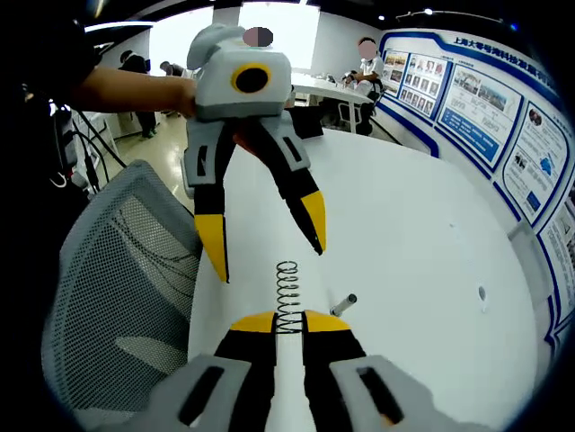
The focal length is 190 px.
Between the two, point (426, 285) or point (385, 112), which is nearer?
point (426, 285)

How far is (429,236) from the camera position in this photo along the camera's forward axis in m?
0.351

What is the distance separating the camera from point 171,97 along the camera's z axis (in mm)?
150

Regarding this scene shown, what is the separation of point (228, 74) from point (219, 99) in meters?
0.024

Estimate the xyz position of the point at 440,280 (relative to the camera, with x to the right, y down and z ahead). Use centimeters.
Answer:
(29.5, 11.3, 27.6)

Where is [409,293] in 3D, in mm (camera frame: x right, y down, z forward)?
(197, 118, 256)

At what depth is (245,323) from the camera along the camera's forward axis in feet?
0.278

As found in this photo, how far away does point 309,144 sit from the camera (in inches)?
21.65

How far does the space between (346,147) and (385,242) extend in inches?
15.03

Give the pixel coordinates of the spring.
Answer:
(287,298)

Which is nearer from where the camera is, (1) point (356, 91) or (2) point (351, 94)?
(2) point (351, 94)

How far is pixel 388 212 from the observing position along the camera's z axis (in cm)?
38.1

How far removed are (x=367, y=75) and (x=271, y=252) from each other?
2.725m

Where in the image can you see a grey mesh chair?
[118,271]

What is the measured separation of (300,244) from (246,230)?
3.58 inches

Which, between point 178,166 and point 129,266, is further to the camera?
point 178,166

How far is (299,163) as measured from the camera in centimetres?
15.0

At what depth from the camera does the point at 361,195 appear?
40.7cm

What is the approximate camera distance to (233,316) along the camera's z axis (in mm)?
213
